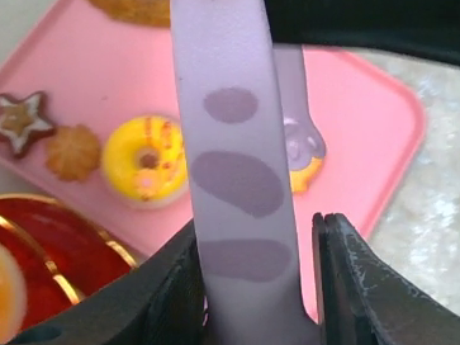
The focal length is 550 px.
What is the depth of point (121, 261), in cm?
37.2
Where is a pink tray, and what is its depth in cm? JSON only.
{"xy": [91, 60], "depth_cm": 43.2}
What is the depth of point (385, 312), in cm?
8.1
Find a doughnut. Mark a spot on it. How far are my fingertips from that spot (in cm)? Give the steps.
Where the fingertips would meet: at (270, 228), depth ≈ 14.8 cm
Doughnut: at (143, 161), depth ≈ 39.3 cm
Forward = object depth - fingertip depth = 39.3 - 14.8 = 24.5 cm
Right of the fingertips ≈ -10.5 cm
Down from the fingertips ≈ -0.6 cm
Straight-line distance = sqrt(forward^2 + right^2 + down^2) = sqrt(24.5^2 + (-10.5)^2 + (-0.6)^2) = 26.7 cm
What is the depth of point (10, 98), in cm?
41.1
